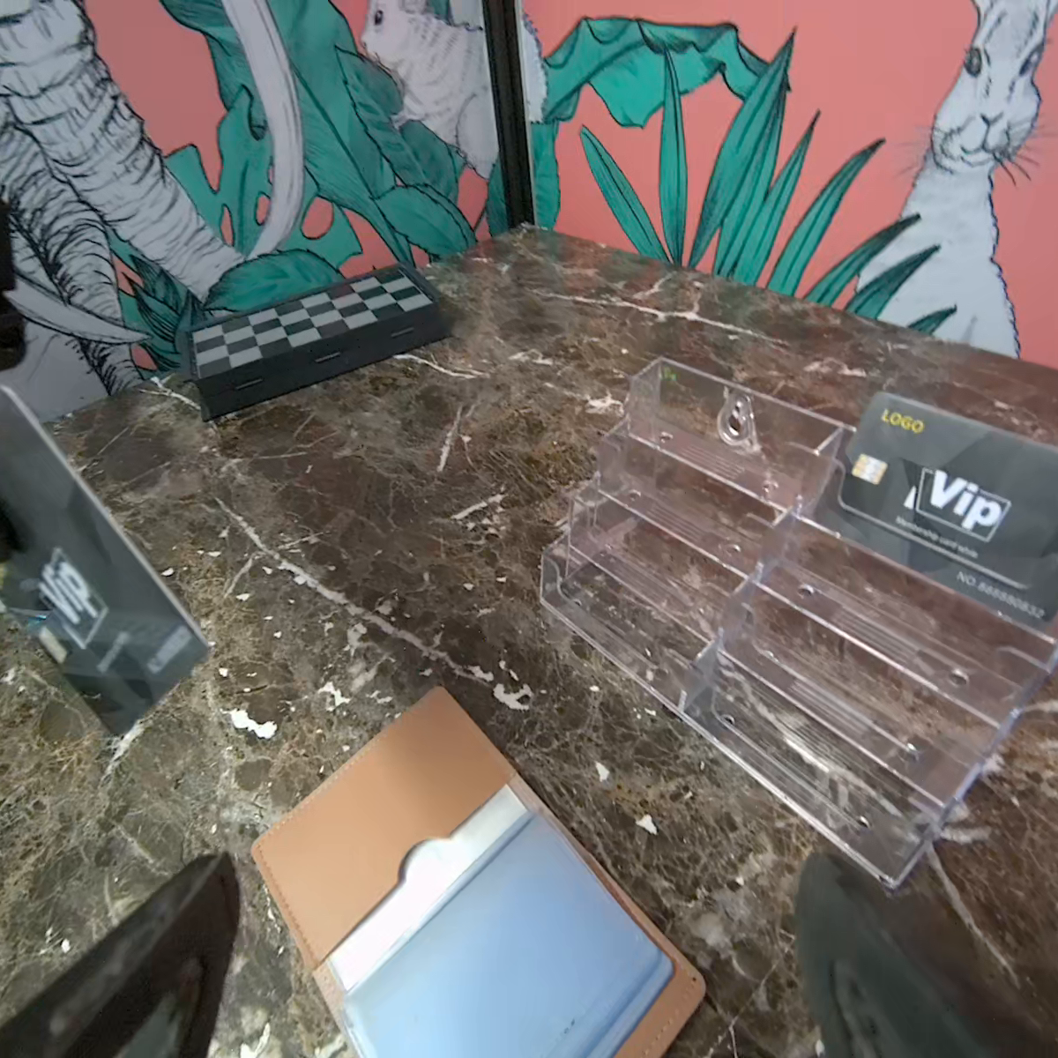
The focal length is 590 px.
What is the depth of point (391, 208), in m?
0.742
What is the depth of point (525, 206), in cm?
83.4
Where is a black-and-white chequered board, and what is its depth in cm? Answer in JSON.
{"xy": [356, 302], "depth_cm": 59.6}
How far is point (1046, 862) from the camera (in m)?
0.220
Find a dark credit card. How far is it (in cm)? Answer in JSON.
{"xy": [986, 509], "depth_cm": 22.0}
